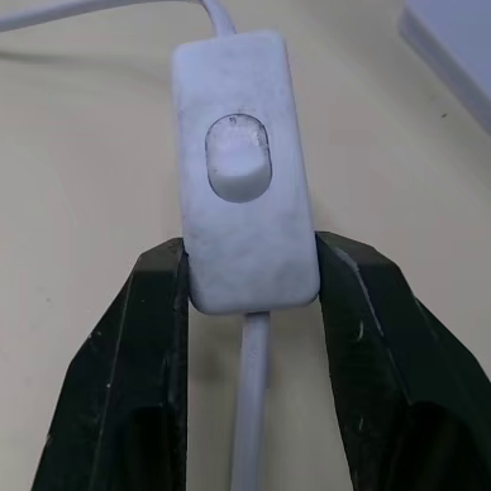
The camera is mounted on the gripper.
Question: Please tell me the depth of the small white switch at column 242, row 187 as seen from the camera.
[A] 6 inches [B] 4 inches
Answer: [B] 4 inches

